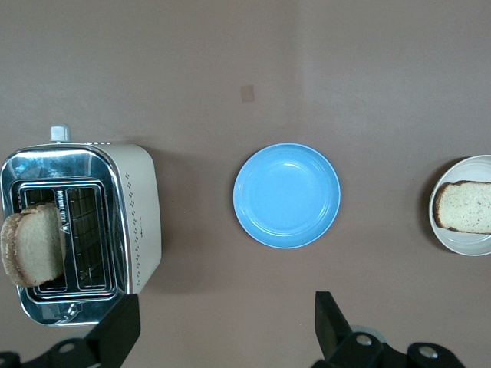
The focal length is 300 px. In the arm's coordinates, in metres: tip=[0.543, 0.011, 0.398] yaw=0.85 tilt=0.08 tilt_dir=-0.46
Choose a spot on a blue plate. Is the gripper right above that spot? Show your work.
Blue plate: at (287, 191)
Going straight down, the gripper lands at: (238, 187)
Offset right in the image ≈ 0.092 m
Offset up in the image ≈ -0.011 m
Image right, in the arm's axes = (cos(yaw), sin(yaw)) = (cos(0.85), sin(0.85)) = (0.660, 0.751)
Image up, in the arm's axes = (-sin(yaw), cos(yaw)) = (-0.751, 0.660)
Move = offset right × image right + offset up × image up = 0.092 × (0.660, 0.751) + (-0.011) × (-0.751, 0.660) = (0.069, 0.062) m
New position = tip + move = (0.543, 0.011) + (0.069, 0.062) = (0.612, 0.073) m
Distance to move = √(0.069² + 0.062²) = 0.093 m
Lined up (within 0.02 m)? 0.093 ≥ 0.02, so no
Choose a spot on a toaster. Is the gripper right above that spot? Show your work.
Toaster: at (100, 183)
Going straight down, the gripper lands at: (238, 187)
Offset right in the image ≈ -0.173 m
Offset up in the image ≈ 0.036 m
Image right, in the arm's axes = (cos(yaw), sin(yaw)) = (cos(0.85), sin(0.85)) = (0.660, 0.751)
Image up, in the arm's axes = (-sin(yaw), cos(yaw)) = (-0.751, 0.660)
Move = offset right × image right + offset up × image up = -0.173 × (0.660, 0.751) + 0.036 × (-0.751, 0.660) = (-0.141, -0.106) m
New position = tip + move = (0.543, 0.011) + (-0.141, -0.106) = (0.402, -0.095) m
Distance to move = √((-0.141)² + (-0.106)²) = 0.176 m
Lined up (within 0.02 m)? 0.176 ≥ 0.02, so no
